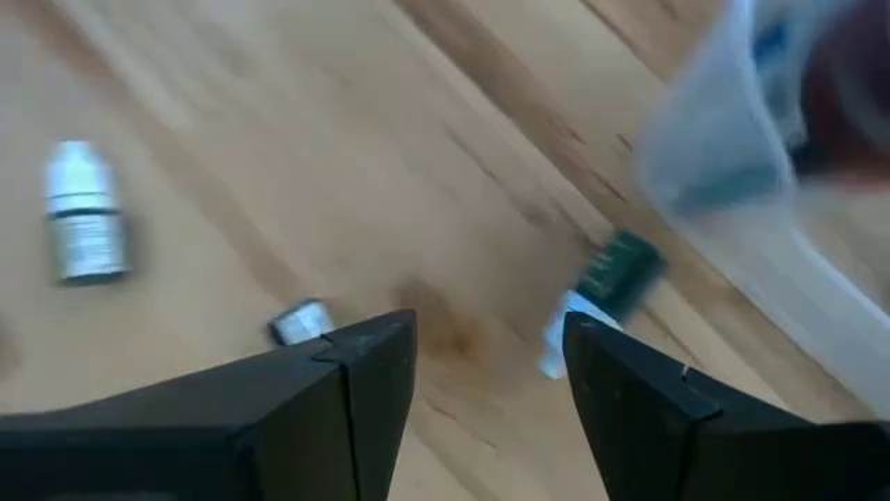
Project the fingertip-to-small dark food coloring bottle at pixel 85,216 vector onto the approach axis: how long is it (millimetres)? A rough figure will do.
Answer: About 46 mm
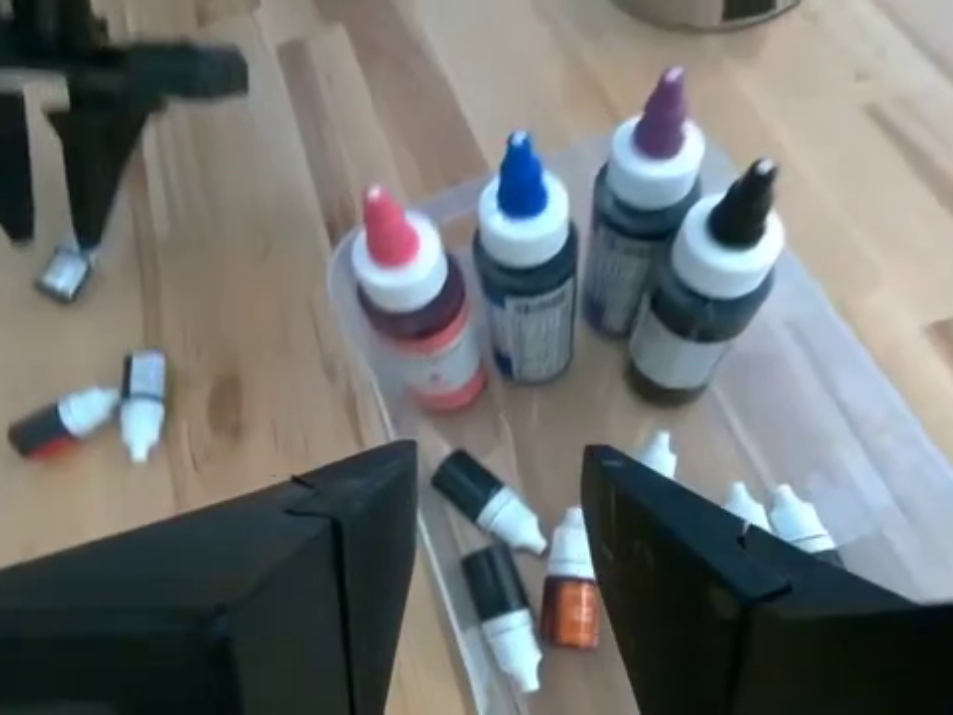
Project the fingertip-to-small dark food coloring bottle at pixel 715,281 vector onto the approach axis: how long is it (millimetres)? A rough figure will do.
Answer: About 84 mm
